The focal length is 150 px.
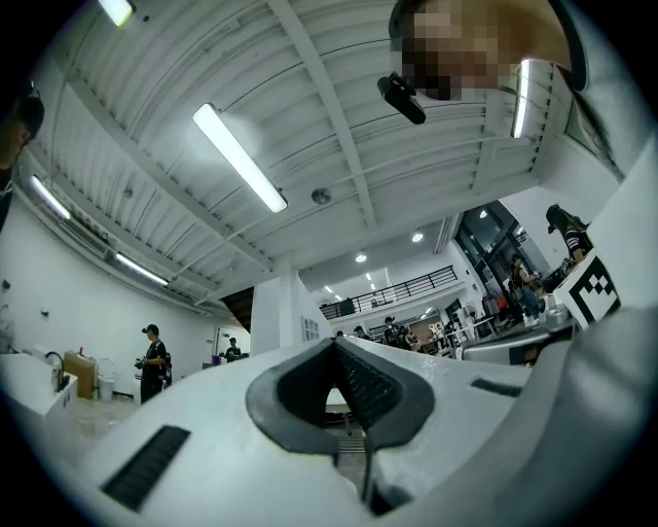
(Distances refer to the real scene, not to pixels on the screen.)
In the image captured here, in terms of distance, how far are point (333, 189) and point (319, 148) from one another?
530 mm

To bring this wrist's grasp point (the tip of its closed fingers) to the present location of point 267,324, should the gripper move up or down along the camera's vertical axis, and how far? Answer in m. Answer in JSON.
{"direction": "down", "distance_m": 1.197}

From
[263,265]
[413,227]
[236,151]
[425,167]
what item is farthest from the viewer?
[263,265]

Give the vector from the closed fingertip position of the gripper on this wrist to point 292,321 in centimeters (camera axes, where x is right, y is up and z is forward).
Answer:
(-50.3, -78.6, 190.3)

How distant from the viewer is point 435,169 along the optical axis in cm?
161.8

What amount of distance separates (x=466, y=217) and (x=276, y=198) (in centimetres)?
663.0

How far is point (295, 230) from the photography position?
7.447 ft

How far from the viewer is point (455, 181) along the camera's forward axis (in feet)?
5.753

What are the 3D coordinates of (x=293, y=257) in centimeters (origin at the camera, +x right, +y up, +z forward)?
(-59.1, 4.7, 256.9)

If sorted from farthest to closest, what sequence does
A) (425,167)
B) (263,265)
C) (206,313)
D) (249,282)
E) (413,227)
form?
(206,313) > (249,282) > (263,265) > (413,227) > (425,167)

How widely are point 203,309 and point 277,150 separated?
14.442 feet

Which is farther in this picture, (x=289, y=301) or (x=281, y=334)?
(x=289, y=301)

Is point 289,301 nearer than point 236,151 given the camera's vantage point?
No

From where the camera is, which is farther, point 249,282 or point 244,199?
point 249,282

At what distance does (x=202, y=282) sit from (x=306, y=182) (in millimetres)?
3080

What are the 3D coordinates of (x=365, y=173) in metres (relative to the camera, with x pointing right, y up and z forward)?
(0.434, 1.026, 1.653)

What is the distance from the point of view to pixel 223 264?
264.2 cm

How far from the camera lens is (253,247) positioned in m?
2.411

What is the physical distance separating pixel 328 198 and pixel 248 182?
76.9 centimetres

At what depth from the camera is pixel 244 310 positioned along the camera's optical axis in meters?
3.661

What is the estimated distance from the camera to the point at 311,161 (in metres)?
1.466

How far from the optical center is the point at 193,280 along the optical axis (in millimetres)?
2629

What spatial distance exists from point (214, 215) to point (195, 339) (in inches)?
147.41

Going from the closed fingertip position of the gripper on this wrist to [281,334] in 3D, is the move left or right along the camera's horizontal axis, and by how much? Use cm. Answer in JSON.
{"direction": "left", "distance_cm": 65.1}

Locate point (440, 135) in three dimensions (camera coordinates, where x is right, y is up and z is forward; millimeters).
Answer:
(1294, 1451, 1254)

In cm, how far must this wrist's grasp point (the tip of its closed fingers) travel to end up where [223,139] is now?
150.7

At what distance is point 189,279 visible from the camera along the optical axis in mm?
2541
